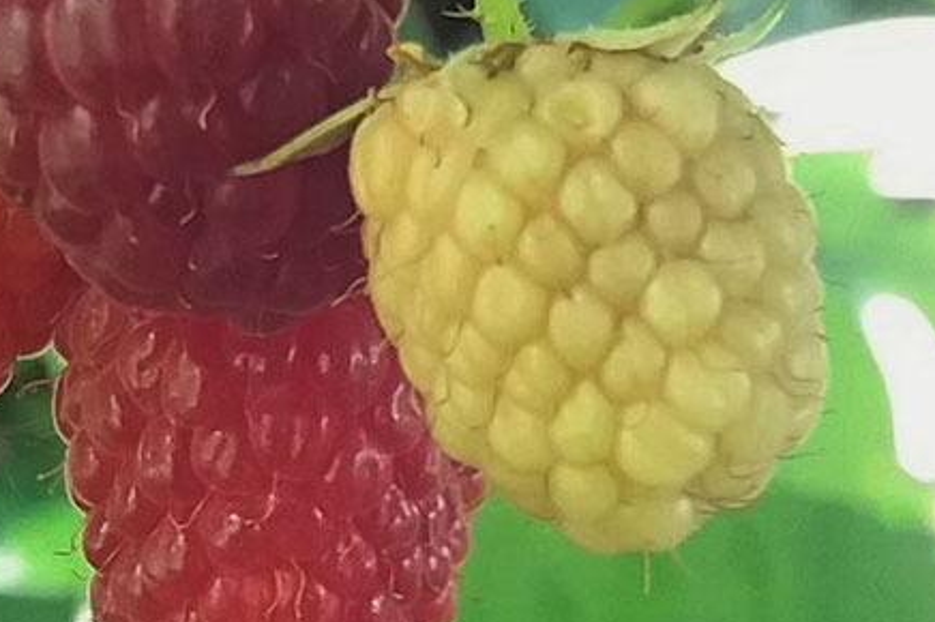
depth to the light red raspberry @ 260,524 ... 0.14 metres
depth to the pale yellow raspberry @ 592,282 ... 0.12 metres
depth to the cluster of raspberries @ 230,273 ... 0.12 metres
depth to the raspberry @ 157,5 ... 0.12 metres
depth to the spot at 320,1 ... 0.12 metres
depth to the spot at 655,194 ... 0.12 metres
